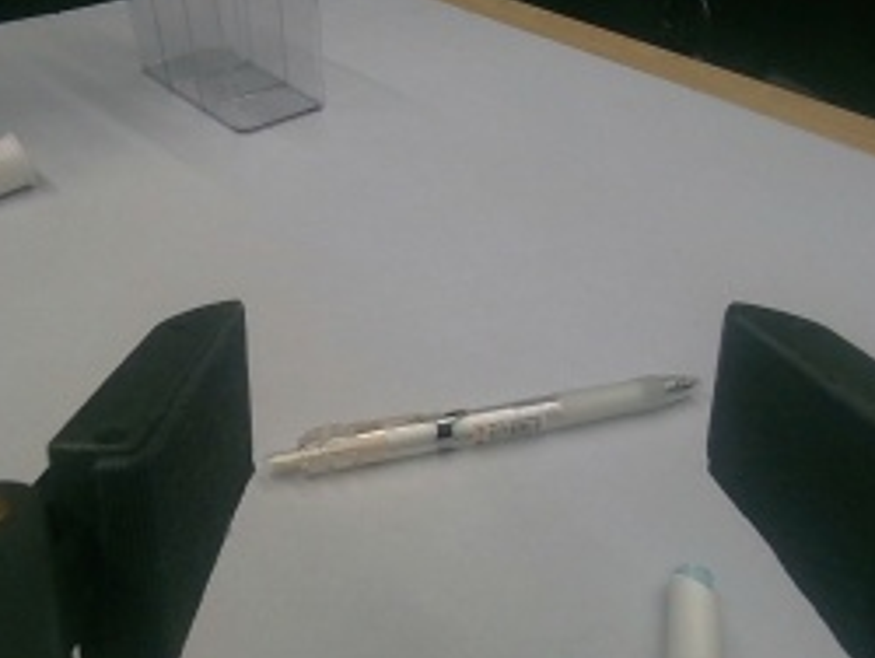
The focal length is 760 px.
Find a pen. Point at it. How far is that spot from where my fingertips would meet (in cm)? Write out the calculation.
Where the fingertips would meet: at (459, 348), depth ~ 11.2 cm
Pen: at (341, 446), depth ~ 24.1 cm
Ahead = object depth - fingertip depth = 24.1 - 11.2 = 12.9 cm
Right of the fingertips ~ -2.7 cm
Down from the fingertips ~ 3.9 cm
Total distance = sqrt(ahead**2 + right**2 + down**2) = sqrt(12.9**2 + (-2.7)**2 + 3.9**2) = 13.7 cm
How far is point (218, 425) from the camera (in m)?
0.084
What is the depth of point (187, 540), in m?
0.074
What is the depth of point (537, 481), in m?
0.238
